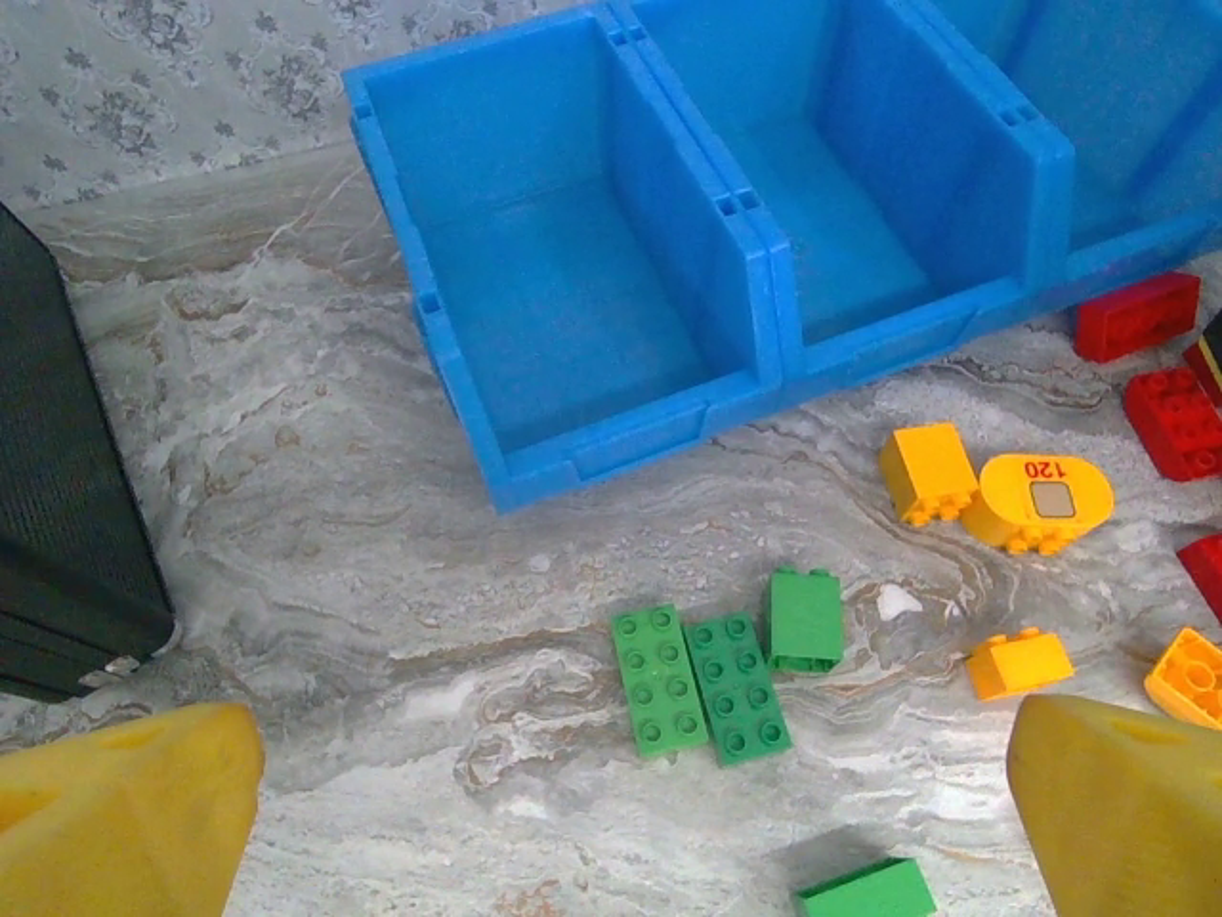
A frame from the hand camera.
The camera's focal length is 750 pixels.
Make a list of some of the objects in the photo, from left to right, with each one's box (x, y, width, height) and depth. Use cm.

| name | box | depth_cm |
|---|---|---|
| black box | [0, 204, 176, 497] | 30.1 |
| blue plastic bin | [346, 8, 437, 502] | 45.8 |
| green toy brick | [613, 606, 95, 151] | 34.5 |
| blue plastic bin | [617, 0, 456, 403] | 44.0 |
| green toy brick | [684, 613, 106, 153] | 33.4 |
| green toy brick | [768, 569, 76, 105] | 33.7 |
| yellow toy brick | [878, 422, 100, 103] | 36.9 |
| blue plastic bin | [936, 0, 286, 302] | 44.8 |
| yellow toy brick | [960, 455, 155, 101] | 36.1 |
| yellow toy brick | [966, 627, 109, 74] | 32.7 |
| red toy brick | [1075, 273, 126, 90] | 41.5 |
| red toy brick | [1125, 369, 97, 112] | 39.0 |

